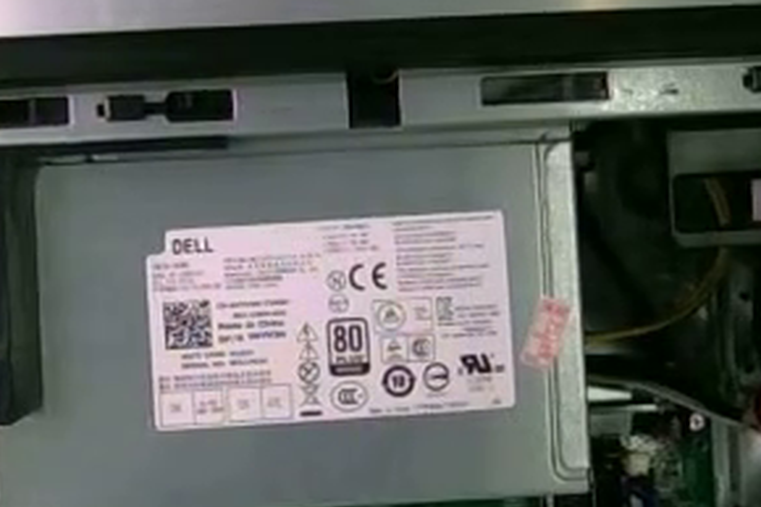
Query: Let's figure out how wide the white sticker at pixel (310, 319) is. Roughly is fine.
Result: 4 centimetres.
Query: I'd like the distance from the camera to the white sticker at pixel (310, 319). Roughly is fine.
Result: 22 centimetres.
